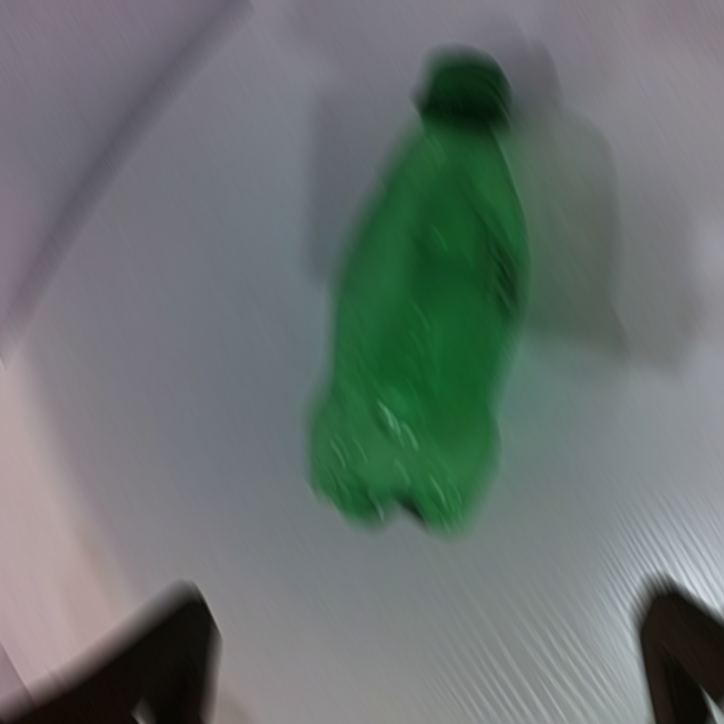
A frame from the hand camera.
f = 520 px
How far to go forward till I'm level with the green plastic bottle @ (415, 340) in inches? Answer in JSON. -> {"value_in": 2.8}
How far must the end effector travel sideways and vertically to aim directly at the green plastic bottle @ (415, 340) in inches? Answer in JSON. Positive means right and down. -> {"right_in": -0.1, "down_in": -1.3}
